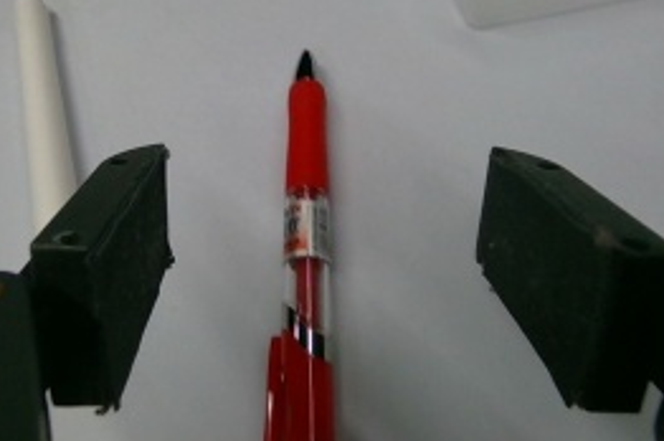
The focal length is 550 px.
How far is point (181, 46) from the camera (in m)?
0.202
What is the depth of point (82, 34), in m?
0.216
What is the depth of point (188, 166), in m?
0.169
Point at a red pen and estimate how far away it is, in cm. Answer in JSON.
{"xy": [307, 155], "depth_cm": 15.2}
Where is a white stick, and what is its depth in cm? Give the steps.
Location: (41, 97)
Opposite edges: (23, 112), (64, 107)
Size in pixels = sqrt((64 - 23)**2 + (112 - 107)**2) = 41 px
Actual size ~ 1.3 cm
Depth = focal length * actual size / size in pixels = 550 * 1.3 / 41 = 17.4 cm
